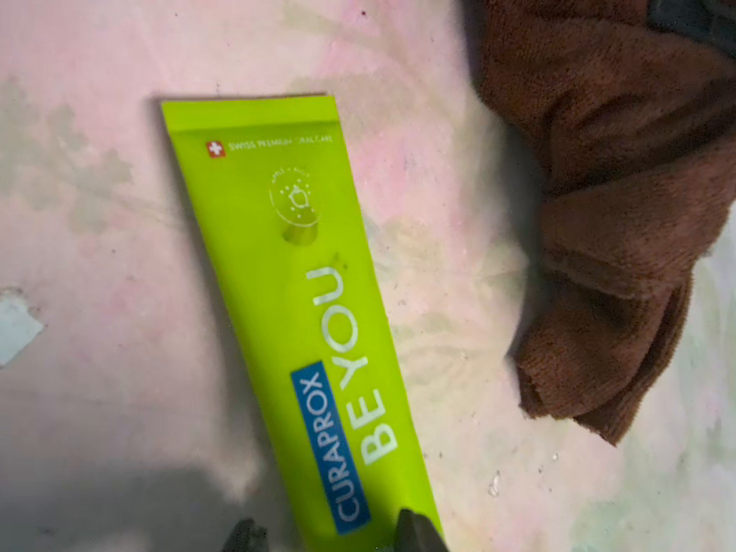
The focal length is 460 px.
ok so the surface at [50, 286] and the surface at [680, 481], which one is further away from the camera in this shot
the surface at [680, 481]
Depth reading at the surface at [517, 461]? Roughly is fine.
~0.16 m
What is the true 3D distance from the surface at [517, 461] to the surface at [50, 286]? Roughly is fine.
~0.14 m
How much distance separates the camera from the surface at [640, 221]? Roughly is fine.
~0.13 m
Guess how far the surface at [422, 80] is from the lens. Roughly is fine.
~0.14 m
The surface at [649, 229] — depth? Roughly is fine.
~0.13 m
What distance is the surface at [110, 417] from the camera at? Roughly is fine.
~0.09 m
